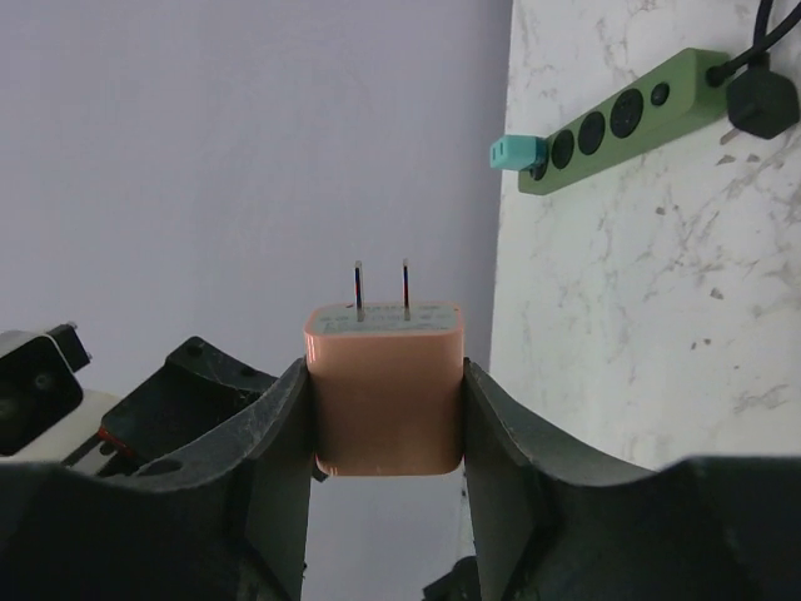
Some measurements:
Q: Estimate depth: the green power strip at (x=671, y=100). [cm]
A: Around 33.6 centimeters.
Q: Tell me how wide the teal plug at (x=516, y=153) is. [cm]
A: The teal plug at (x=516, y=153): about 3.5 centimeters.
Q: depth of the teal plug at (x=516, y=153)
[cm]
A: It's about 48.5 centimeters away.
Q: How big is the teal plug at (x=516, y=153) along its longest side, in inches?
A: Maybe 2.2 inches.
